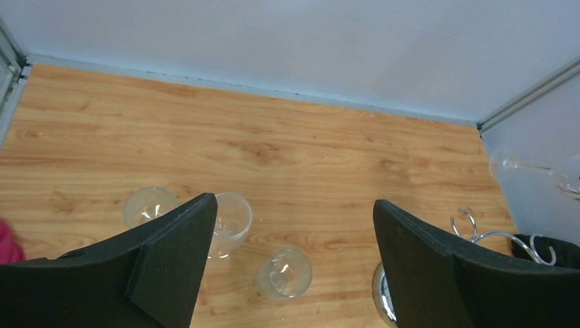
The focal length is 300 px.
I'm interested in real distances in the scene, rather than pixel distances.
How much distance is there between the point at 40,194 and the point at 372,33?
2.138 feet

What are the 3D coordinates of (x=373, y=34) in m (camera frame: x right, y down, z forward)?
(0.159, -0.268, 0.595)

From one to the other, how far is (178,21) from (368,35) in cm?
36.6

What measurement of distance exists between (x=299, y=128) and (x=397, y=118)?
11.56 inches

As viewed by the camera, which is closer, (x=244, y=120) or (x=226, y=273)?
(x=226, y=273)

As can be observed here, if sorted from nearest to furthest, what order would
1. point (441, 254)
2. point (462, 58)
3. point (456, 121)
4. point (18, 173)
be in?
point (441, 254) < point (18, 173) < point (462, 58) < point (456, 121)

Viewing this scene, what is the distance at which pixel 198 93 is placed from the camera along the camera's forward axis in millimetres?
631

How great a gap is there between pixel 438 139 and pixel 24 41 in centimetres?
95.1

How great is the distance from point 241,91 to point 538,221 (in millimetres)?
844

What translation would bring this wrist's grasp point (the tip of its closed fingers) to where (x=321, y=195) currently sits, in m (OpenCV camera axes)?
(0.055, 0.040, 0.471)

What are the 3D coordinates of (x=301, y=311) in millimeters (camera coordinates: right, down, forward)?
(11, 250, 508)

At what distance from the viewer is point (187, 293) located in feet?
0.370

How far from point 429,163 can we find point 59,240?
2.570ft

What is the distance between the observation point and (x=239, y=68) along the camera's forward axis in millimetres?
646

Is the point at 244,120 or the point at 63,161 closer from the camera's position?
the point at 63,161

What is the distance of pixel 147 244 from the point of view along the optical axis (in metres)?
0.084

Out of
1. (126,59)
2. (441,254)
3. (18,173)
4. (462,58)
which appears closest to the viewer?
(441,254)

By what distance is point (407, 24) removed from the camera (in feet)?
1.907

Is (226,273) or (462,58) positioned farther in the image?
(462,58)

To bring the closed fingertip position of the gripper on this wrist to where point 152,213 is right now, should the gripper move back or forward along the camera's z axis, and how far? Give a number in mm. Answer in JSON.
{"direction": "forward", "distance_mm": 278}

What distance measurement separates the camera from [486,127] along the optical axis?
918 millimetres

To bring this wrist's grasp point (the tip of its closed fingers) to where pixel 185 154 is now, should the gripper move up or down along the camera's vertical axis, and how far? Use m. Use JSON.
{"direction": "up", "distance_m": 0.042}

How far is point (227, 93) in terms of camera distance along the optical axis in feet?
2.151

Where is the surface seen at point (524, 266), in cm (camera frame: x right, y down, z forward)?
(5.3, 2.3, 6.7)

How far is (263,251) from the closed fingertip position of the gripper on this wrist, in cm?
40.9

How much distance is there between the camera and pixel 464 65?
0.697 m

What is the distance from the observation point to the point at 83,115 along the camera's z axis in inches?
20.94
